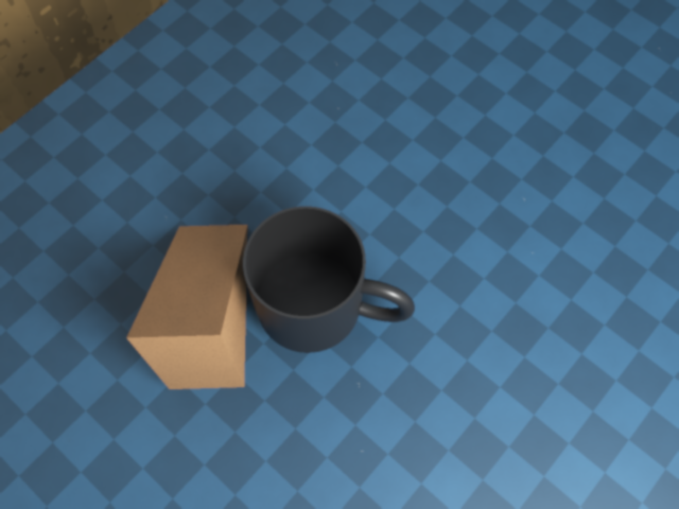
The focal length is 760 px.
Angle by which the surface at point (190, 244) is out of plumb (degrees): 47
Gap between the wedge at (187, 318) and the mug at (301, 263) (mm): 7
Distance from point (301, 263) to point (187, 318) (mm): 135
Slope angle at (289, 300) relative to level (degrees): 0
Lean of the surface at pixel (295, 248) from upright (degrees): 1
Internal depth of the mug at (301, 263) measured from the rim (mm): 70
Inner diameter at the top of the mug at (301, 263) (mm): 73
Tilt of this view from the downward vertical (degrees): 24
